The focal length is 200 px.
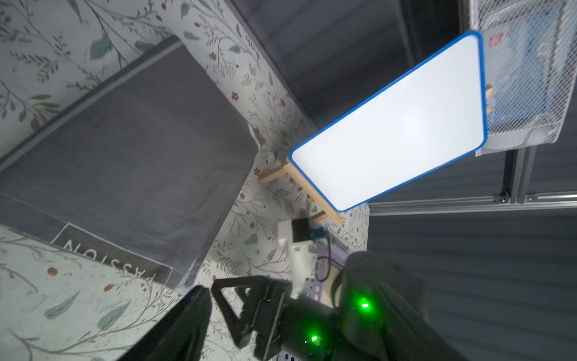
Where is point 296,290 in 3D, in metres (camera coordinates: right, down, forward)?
(0.010, 0.121, 0.236)

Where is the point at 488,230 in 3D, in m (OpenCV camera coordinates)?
(0.653, 0.153, 0.654)

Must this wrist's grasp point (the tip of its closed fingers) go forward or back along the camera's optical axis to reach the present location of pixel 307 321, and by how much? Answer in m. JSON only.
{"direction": "forward", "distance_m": 0.113}

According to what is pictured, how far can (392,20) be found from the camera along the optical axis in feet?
1.262

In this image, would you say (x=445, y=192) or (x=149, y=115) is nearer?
(x=149, y=115)

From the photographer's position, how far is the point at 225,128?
14.28 inches

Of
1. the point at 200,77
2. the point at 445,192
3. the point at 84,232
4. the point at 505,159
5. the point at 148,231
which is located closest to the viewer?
the point at 84,232

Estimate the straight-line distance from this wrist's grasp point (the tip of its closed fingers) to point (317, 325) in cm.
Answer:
14.3

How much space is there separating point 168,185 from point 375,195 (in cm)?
39.1

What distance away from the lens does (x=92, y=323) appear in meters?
0.209

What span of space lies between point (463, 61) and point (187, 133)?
1.307 feet

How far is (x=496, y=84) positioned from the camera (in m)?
0.319

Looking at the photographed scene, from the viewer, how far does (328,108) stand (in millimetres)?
583

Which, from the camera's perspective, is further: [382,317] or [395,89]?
[395,89]

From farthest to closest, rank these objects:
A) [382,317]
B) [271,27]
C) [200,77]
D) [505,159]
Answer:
[505,159] → [271,27] → [200,77] → [382,317]

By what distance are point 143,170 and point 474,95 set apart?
47.7cm

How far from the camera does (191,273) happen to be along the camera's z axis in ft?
0.946

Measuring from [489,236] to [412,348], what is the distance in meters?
0.844

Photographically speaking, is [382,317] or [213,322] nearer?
[382,317]

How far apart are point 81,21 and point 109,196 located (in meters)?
0.192

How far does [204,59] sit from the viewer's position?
1.146 feet

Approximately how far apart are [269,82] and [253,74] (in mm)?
47

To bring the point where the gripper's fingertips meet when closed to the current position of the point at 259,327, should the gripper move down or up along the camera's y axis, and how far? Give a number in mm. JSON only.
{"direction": "down", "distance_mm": 90}

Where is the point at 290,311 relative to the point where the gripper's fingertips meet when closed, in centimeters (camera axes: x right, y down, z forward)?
(0.3, 8.3, 12.3)

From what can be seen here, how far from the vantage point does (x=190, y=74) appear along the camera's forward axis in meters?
0.319

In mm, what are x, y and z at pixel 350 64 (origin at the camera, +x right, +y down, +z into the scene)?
(147, -252, 471)

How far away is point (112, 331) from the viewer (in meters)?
0.220
